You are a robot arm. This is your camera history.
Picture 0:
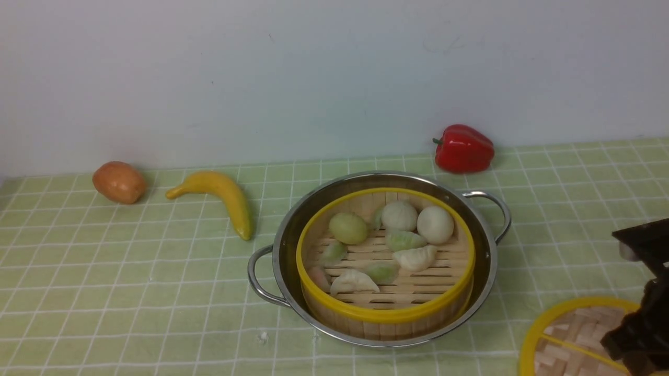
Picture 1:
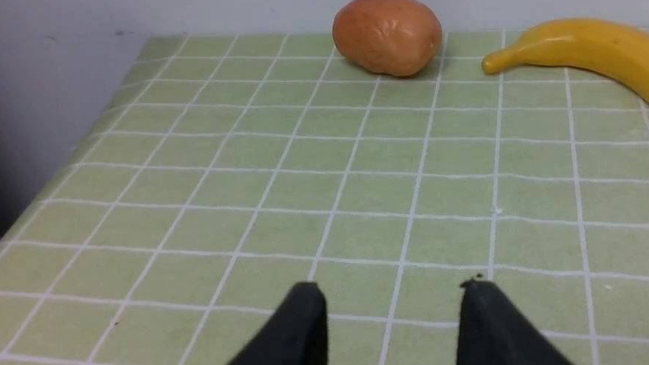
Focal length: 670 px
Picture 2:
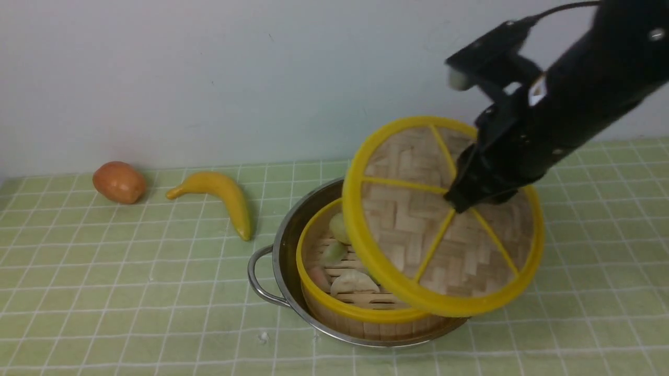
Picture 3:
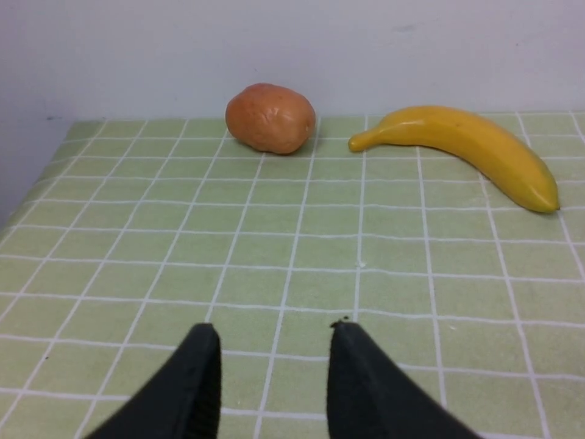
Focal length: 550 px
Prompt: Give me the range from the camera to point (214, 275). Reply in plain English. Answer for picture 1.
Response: Point (214, 275) lies at roughly 14.4 inches from the camera.

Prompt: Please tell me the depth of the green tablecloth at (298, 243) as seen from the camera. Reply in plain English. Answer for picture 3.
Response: The image puts the green tablecloth at (298, 243) at a depth of 16.0 inches.

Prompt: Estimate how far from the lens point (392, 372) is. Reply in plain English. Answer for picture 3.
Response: Point (392, 372) sits 3.7 inches from the camera.

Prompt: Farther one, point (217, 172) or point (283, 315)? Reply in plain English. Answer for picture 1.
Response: Of point (217, 172) and point (283, 315), the more remote from the camera is point (217, 172).

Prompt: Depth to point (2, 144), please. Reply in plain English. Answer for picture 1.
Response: From where the picture was taken, point (2, 144) is about 30.8 inches away.

